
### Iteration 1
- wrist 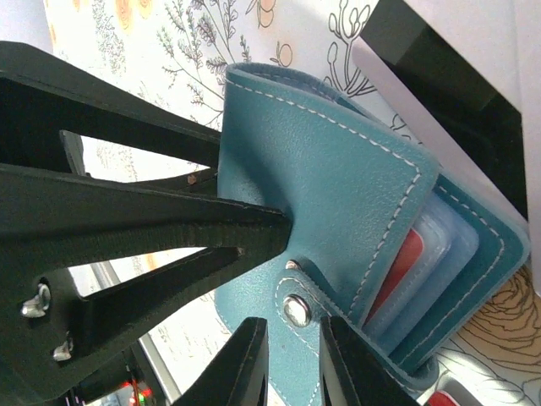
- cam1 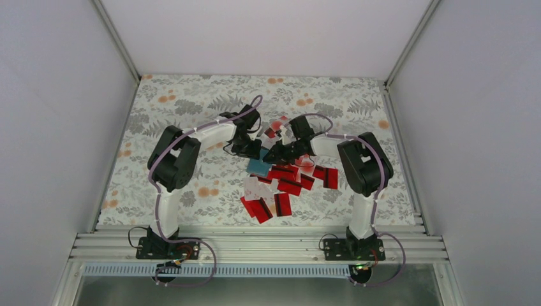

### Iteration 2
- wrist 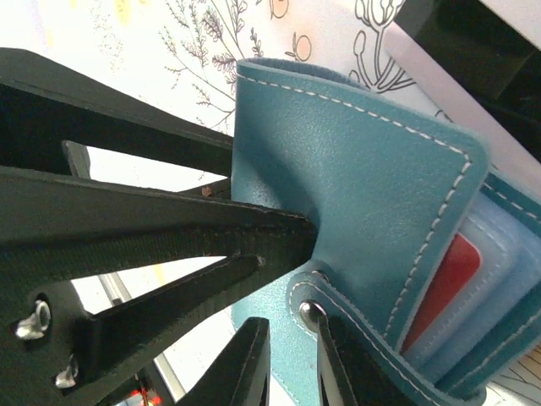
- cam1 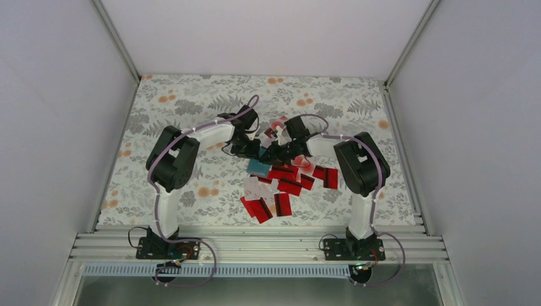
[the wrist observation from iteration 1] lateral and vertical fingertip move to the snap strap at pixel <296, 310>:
0.1 centimeters to the left, 0.2 centimeters up.
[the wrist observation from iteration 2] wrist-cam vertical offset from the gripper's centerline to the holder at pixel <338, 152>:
4.8 centimeters up.
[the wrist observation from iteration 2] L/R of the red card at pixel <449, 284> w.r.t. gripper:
Right.
